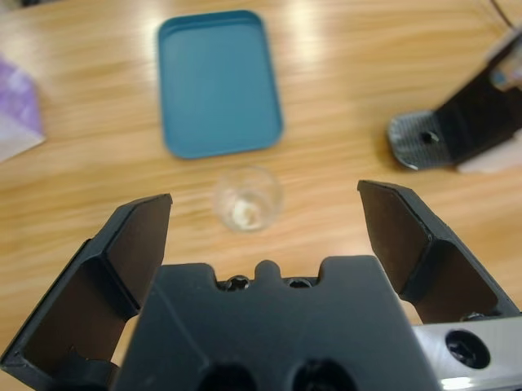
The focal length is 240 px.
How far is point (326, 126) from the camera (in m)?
0.356
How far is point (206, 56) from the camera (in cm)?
37.1
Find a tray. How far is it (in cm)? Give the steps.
Pixel: (220, 101)
Edges: (160, 90), (273, 76)
Size in pixels = sqrt((273 - 160)^2 + (90 - 76)^2) = 114 px
Physical size: about 16.8 cm
Distance from the camera = focal length * physical size / size in pixels = 240 * 16.8 / 114 = 35.4 cm
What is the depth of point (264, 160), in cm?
34.3
